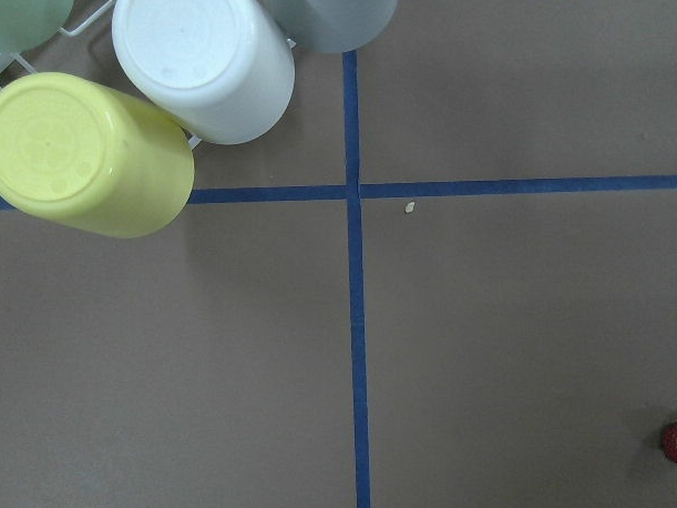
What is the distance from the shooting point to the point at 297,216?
35.9 centimetres

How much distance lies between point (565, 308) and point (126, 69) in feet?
1.024

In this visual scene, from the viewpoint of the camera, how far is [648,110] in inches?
14.18

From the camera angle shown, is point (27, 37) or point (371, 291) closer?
point (27, 37)

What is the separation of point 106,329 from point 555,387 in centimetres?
31.8

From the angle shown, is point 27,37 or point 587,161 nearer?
point 27,37

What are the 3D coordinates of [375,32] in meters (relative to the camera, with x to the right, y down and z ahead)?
(0.019, -0.118, 0.275)

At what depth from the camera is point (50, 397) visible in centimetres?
35.9

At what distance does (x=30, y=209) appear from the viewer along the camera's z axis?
7.99 inches

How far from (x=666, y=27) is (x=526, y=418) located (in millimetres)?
292

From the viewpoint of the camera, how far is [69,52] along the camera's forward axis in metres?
0.352

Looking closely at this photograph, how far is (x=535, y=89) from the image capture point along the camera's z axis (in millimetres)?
358

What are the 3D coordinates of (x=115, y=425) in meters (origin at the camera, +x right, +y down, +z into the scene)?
(-0.156, 0.120, 0.361)

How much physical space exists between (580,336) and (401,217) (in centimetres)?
15.3

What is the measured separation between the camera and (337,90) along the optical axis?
1.168 ft

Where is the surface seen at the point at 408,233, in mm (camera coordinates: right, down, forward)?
(49, -14, 360)

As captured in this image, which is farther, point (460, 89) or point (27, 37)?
point (460, 89)

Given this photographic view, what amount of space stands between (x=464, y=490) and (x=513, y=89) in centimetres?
28.5

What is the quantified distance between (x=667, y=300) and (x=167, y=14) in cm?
36.5

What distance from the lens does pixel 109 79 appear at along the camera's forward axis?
0.353m

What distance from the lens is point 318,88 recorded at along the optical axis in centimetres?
35.6
